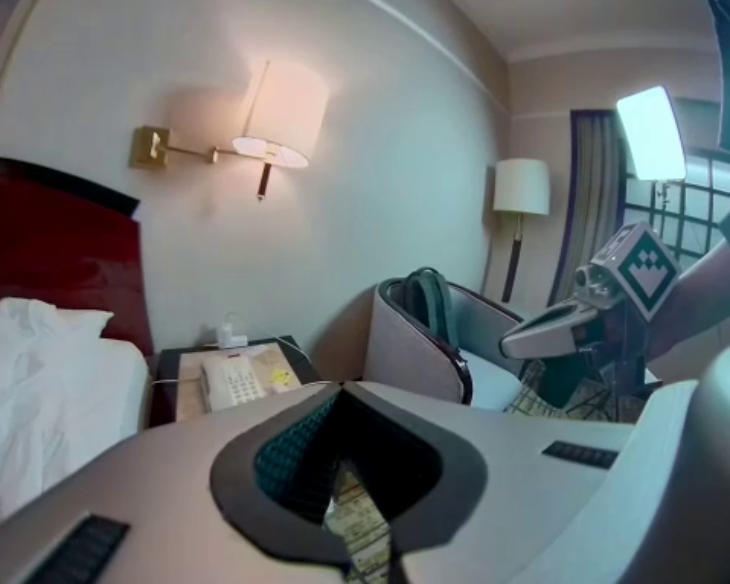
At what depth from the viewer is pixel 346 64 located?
0.704m

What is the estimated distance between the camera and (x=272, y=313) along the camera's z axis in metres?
0.884

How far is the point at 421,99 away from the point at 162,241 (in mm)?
1388

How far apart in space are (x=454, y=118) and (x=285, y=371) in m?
1.679

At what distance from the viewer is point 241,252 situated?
73.4 cm

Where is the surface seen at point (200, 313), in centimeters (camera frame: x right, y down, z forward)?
(-58.2, 9.0, 70.8)

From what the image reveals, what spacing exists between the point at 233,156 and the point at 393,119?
2.543ft

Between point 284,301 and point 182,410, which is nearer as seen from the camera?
point 182,410

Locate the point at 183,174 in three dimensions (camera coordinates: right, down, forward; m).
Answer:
(-0.562, -0.357, 0.532)

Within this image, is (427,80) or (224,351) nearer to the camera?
(224,351)

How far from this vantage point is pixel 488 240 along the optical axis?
6.244 ft

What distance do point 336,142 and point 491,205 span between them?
5.077 ft

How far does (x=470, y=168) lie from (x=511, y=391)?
1.406 meters

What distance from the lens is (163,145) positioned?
17.85 inches

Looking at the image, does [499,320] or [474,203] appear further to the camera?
[474,203]

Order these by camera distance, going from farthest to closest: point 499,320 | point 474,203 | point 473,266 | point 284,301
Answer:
point 473,266 → point 474,203 → point 499,320 → point 284,301

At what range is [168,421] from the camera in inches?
16.39

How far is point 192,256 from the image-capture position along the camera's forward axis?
635mm

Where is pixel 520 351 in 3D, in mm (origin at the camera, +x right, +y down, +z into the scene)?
(158, 63, 214)

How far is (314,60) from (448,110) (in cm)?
92.0

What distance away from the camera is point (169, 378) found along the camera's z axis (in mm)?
537

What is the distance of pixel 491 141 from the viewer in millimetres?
1549

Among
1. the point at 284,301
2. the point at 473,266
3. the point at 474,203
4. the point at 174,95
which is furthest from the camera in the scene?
the point at 473,266
